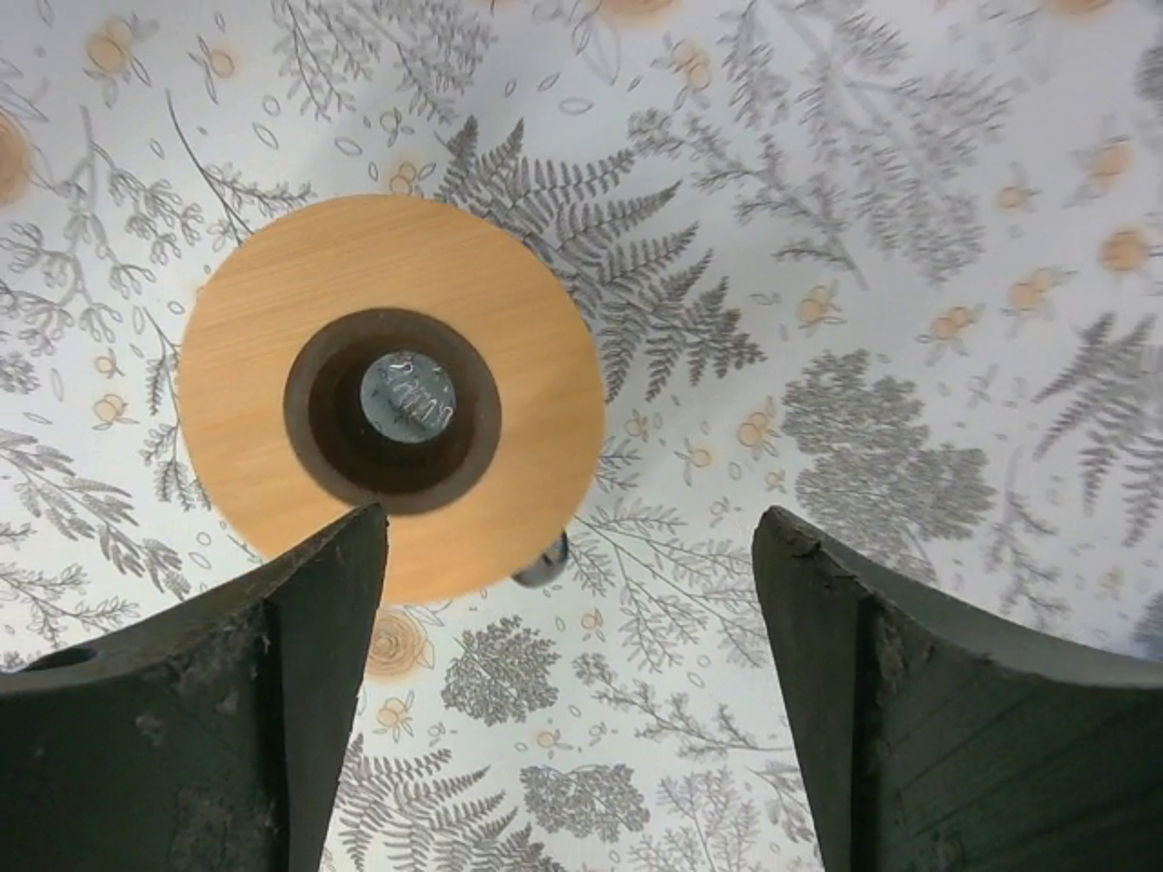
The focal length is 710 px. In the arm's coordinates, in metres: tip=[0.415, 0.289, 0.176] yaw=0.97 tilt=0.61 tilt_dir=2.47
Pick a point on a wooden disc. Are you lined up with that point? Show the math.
Wooden disc: at (346, 255)
Spot straight below the gripper: (558, 444)
Gap right in the image ~ -0.056 m
Gap up in the image ~ 0.054 m
Image right, in the arm's axes = (cos(yaw), sin(yaw)) = (cos(0.97), sin(0.97)) = (0.565, 0.825)
Image up, in the arm's axes = (-sin(yaw), cos(yaw)) = (-0.825, 0.565)
Move = gap right * image right + gap up * image up = -0.056 * (0.565, 0.825) + 0.054 * (-0.825, 0.565) = (-0.076, -0.016) m
Goal = tip + move = (0.415, 0.289) + (-0.076, -0.016) = (0.339, 0.273) m
Length of the move = sqrt((-0.076)**2 + (-0.016)**2) = 0.078 m
Lined up (within 0.02 m)? 0.078 >= 0.02, so no
